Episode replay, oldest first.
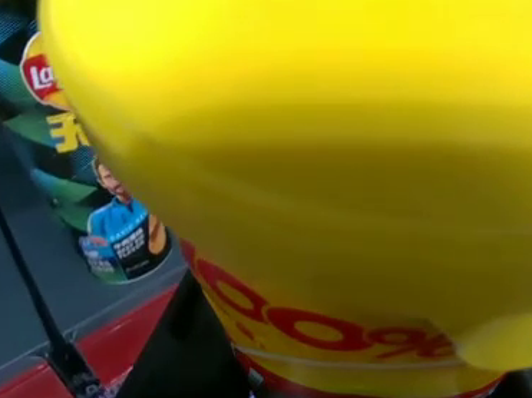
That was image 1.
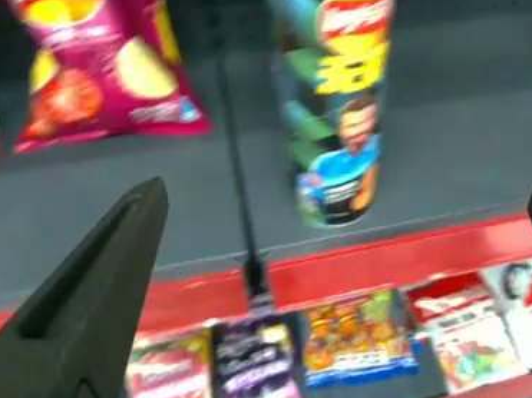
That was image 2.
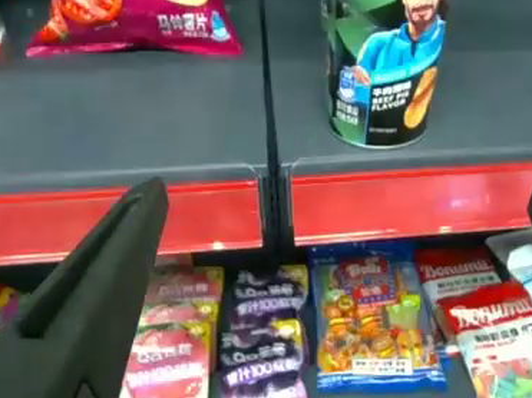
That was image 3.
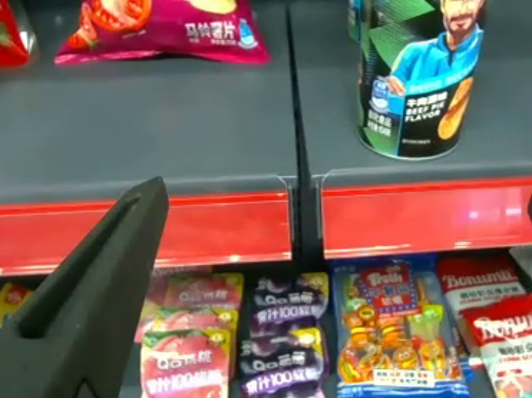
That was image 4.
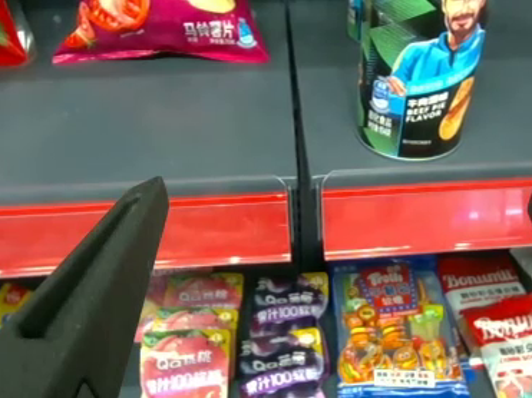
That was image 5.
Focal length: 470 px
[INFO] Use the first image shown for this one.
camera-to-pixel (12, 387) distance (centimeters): 29
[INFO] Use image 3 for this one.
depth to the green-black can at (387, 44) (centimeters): 24
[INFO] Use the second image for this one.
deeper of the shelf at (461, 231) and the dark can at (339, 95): shelf
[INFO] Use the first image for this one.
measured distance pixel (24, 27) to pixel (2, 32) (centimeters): 1
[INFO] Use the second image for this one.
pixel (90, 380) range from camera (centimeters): 8
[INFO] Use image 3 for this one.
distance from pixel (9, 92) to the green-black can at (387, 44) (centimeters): 28
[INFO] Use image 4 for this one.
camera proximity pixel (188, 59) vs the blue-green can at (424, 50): blue-green can at (424, 50)
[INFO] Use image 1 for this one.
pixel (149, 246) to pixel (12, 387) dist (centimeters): 11
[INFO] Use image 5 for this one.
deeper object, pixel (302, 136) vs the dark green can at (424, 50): pixel (302, 136)
